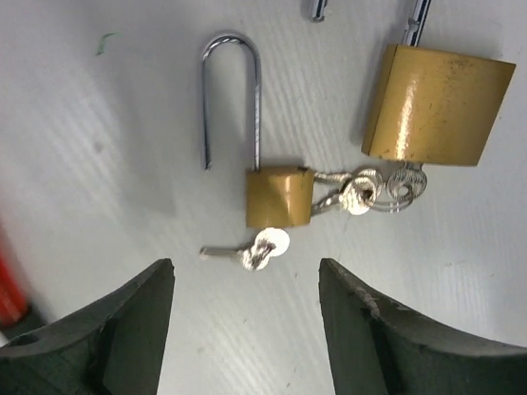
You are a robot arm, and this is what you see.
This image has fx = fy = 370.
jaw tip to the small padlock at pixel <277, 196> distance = 34 mm.
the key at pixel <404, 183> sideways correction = 75 mm right.
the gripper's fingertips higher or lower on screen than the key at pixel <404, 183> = Lower.
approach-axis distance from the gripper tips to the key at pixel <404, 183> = 42 mm.
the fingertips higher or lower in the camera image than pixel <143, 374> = Higher.
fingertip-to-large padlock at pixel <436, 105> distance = 102 mm.
